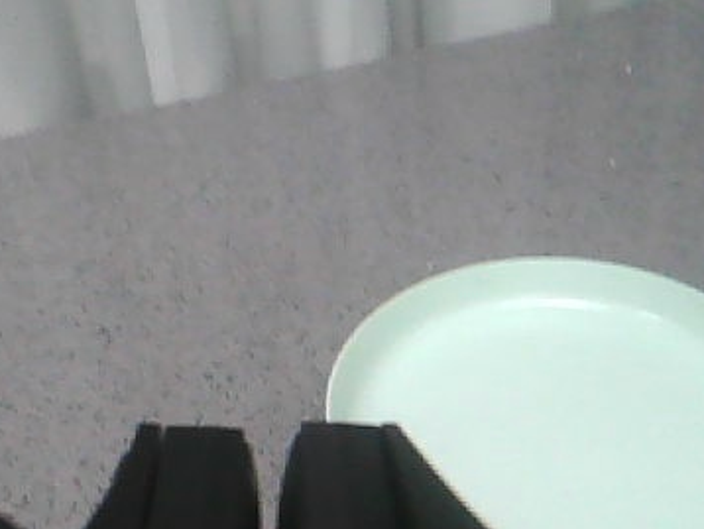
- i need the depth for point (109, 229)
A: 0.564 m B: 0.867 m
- A
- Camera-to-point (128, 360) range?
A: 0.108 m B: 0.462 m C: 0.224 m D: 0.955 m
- B
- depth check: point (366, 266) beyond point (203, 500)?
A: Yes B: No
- A
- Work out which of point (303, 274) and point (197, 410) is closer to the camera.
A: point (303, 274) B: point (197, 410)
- B
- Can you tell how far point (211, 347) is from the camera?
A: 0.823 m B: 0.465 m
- B
